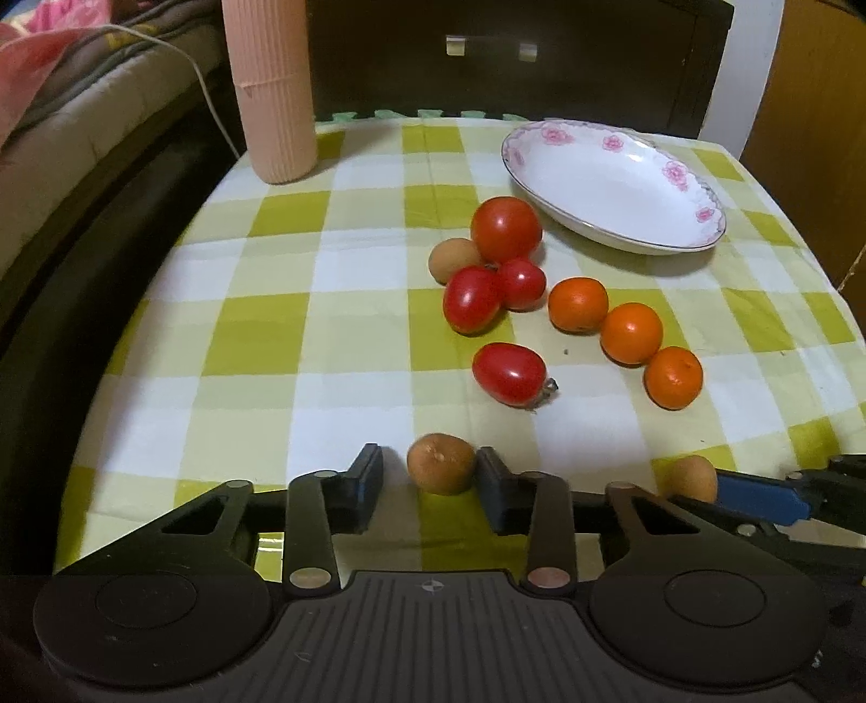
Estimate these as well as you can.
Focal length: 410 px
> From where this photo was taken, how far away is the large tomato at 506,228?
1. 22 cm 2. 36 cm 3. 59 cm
1.
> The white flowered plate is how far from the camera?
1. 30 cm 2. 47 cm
1.
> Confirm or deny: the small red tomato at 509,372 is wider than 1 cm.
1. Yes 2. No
1.
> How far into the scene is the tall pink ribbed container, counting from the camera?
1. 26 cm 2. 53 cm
1.
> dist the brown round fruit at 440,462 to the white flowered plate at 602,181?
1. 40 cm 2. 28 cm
2.
